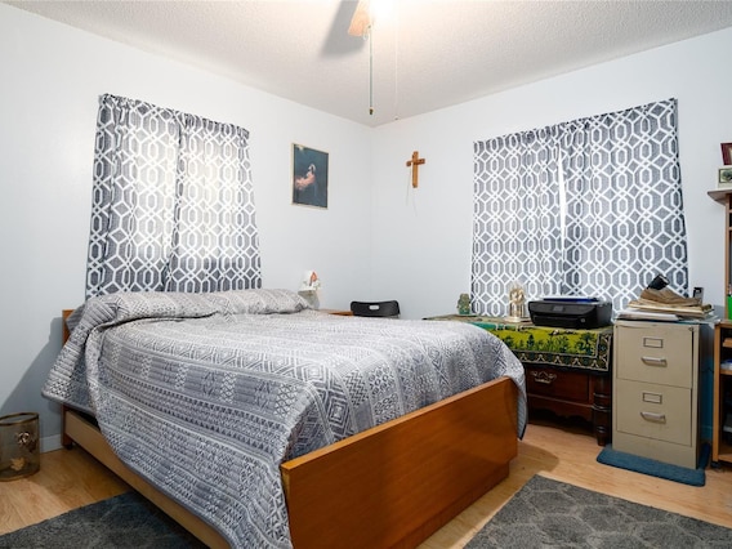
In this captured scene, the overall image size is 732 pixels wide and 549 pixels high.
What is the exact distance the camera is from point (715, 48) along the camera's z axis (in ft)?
9.35

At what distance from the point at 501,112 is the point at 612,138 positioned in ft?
3.13

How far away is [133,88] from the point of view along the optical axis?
10.1 ft

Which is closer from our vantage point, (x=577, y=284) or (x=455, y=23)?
(x=455, y=23)

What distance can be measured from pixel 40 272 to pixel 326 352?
6.83 ft

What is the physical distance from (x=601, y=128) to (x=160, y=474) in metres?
3.42

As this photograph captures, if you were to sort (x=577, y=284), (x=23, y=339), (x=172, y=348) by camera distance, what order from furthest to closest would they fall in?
1. (x=577, y=284)
2. (x=23, y=339)
3. (x=172, y=348)

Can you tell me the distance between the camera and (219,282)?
11.4 feet

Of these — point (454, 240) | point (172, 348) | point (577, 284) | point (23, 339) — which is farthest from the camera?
point (454, 240)

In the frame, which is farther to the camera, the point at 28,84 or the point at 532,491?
the point at 28,84

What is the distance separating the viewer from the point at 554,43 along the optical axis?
3005mm

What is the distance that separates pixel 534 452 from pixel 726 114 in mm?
2388

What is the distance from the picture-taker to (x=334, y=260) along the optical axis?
4.43 meters

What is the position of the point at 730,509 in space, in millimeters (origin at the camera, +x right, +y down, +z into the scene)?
(1587, 1025, 1990)

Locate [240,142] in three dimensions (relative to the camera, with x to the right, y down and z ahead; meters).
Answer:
(-0.99, -1.04, 3.63)

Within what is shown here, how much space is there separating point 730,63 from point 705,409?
214 centimetres

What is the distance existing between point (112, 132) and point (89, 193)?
16.6 inches

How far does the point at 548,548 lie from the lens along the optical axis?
1.71 m

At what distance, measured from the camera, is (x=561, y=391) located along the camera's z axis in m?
2.94

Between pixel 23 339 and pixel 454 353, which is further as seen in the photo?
pixel 23 339

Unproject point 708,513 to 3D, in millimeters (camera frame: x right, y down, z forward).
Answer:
(1464, 1023, 1953)

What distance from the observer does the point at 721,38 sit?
2833 millimetres

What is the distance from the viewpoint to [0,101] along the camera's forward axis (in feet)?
8.43
